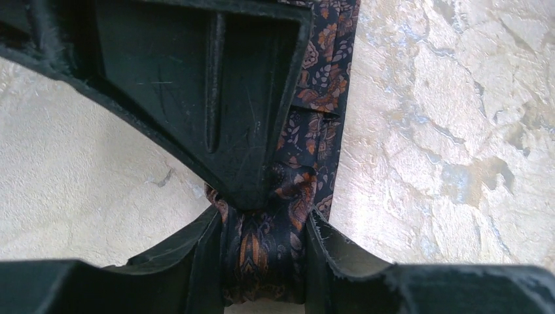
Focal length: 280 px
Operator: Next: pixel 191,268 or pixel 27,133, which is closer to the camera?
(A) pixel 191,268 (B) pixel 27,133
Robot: A
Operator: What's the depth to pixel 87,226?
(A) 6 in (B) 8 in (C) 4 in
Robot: A
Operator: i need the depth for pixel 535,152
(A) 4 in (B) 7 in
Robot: B
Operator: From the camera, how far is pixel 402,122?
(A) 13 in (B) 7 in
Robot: B
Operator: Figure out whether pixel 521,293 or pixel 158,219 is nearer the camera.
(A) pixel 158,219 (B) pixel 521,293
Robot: B
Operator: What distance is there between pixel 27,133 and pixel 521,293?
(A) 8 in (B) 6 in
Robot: A
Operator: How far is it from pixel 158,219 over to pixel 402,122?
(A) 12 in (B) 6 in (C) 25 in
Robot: B
